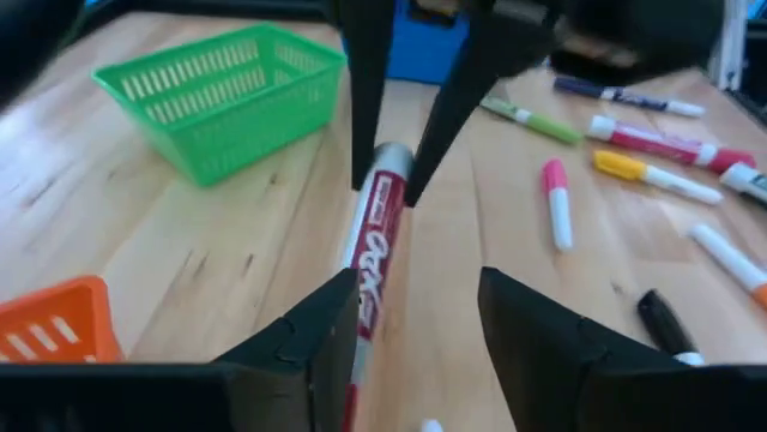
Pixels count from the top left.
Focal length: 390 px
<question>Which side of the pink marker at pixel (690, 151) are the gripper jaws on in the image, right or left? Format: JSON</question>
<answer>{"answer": "left"}</answer>
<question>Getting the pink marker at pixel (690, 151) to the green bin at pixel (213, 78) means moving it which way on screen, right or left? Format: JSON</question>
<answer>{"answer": "left"}</answer>
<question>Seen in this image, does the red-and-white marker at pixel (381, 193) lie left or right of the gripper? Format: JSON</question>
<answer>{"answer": "left"}</answer>
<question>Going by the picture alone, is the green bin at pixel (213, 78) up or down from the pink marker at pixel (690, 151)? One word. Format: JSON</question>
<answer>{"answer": "up"}</answer>
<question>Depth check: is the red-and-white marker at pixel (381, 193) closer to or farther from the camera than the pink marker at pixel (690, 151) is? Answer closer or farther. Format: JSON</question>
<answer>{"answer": "closer"}</answer>
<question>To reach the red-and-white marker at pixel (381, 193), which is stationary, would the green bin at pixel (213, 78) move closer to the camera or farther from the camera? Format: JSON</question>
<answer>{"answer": "closer"}</answer>
